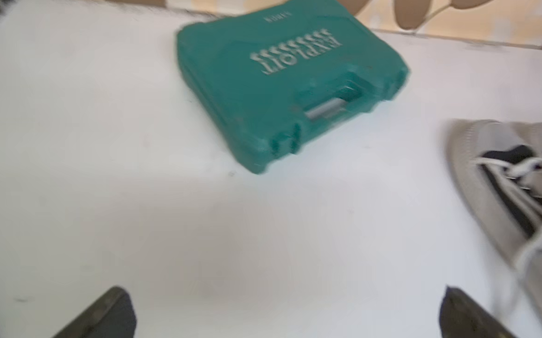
If I'm looking through this camera, how far away is the surface at (x=158, y=88)?
14.6 inches, roughly.
Which one is closer up, the surface at (x=18, y=199) or the surface at (x=516, y=95)?
The closer one is the surface at (x=18, y=199).
From where this photo was taken, how far away is the surface at (x=68, y=74)?
That's 14.5 inches.
what depth is the surface at (x=261, y=257) at
11.2 inches.
what is distance of the surface at (x=71, y=238) to the camera
It's roughly 10.8 inches from the lens.
